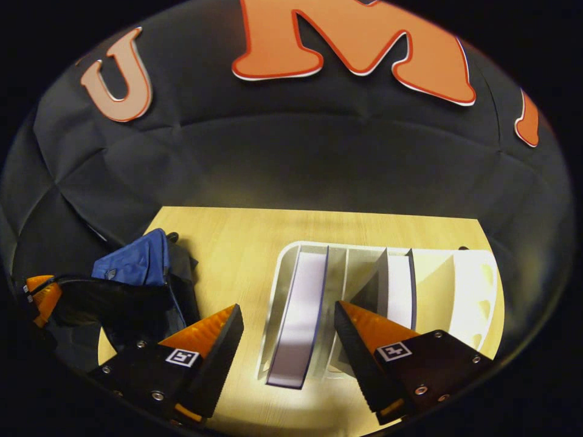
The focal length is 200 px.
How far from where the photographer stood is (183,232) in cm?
51.8

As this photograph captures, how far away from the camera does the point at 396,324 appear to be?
0.096m

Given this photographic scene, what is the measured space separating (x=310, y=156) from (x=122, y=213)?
641 millimetres

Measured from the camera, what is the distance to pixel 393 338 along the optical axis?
80mm

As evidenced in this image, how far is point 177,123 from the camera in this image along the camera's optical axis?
322 mm

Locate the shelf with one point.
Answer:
(456, 285)

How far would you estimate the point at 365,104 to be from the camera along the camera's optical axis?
0.258 meters

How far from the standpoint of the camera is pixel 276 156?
40.5 centimetres

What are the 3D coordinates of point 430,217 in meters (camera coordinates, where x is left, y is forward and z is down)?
(-0.441, 0.507, -0.005)

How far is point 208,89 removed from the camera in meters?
0.256

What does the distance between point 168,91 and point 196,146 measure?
16.9 centimetres

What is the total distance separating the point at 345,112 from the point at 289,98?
9.9 cm

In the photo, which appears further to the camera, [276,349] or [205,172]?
[205,172]

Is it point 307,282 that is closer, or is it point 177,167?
point 307,282

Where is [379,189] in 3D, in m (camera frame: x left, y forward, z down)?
(-0.220, 0.449, -0.083)

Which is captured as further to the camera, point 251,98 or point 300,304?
point 251,98

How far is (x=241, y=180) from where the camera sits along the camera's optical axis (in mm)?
482

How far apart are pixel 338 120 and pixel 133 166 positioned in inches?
20.67
